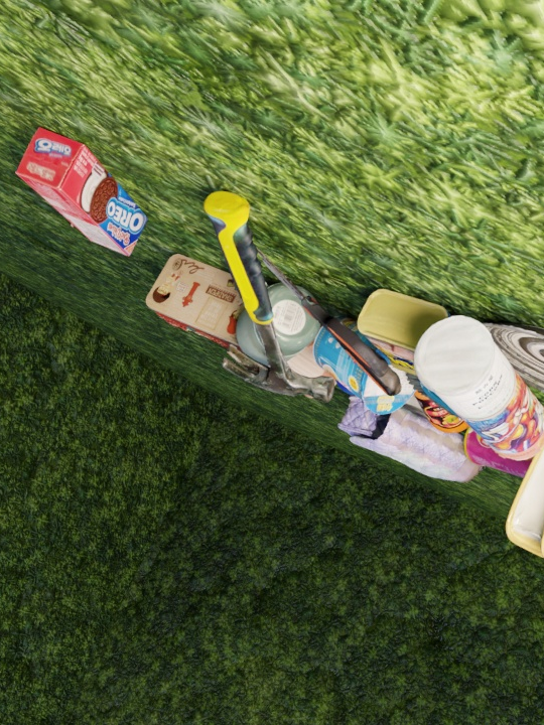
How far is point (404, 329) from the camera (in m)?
0.890
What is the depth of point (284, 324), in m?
1.064
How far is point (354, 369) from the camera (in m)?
1.037
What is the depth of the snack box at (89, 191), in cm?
101.3
